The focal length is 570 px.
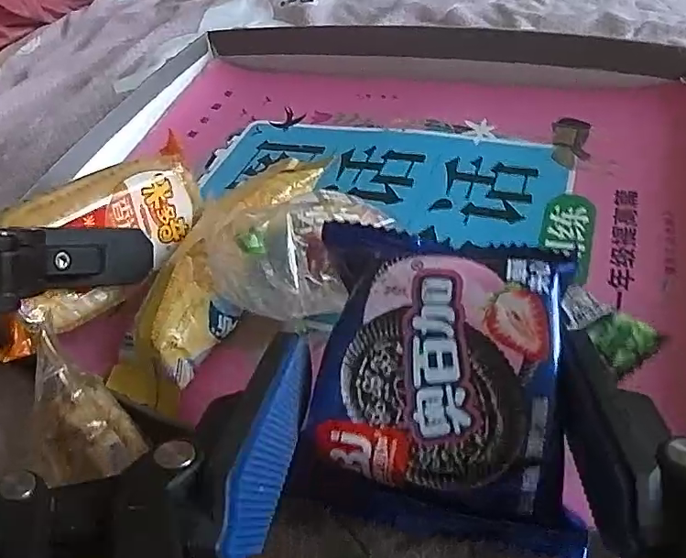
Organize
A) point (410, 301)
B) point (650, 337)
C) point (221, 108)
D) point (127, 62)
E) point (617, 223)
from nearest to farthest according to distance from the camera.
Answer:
1. point (410, 301)
2. point (650, 337)
3. point (617, 223)
4. point (221, 108)
5. point (127, 62)

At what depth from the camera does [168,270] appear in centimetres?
18.6

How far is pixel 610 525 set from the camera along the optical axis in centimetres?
7.0

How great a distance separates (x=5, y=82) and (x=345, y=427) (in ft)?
1.629

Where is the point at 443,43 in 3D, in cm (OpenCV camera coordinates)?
(5.1, -12.4, 27.5)

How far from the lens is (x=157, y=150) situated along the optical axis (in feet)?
0.960

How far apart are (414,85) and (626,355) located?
0.188 meters

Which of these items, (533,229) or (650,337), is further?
(533,229)

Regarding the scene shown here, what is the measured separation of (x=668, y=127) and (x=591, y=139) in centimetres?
3.7

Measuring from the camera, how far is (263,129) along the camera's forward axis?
287 mm

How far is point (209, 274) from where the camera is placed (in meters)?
0.180

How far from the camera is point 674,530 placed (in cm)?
6.0

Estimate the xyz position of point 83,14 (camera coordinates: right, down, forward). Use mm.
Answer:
(-300, -275, 527)

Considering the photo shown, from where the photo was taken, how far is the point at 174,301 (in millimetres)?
175

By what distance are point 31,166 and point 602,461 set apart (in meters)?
0.338

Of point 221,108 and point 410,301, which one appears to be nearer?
point 410,301

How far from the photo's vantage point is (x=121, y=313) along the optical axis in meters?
0.205

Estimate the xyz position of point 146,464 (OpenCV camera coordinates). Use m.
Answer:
(-0.031, 0.029, 0.080)

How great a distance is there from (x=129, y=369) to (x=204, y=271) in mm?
41

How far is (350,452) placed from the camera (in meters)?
0.106

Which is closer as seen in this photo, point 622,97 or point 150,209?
point 150,209

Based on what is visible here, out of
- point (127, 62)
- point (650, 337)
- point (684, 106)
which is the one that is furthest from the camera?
point (127, 62)

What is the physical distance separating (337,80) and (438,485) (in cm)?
25.4
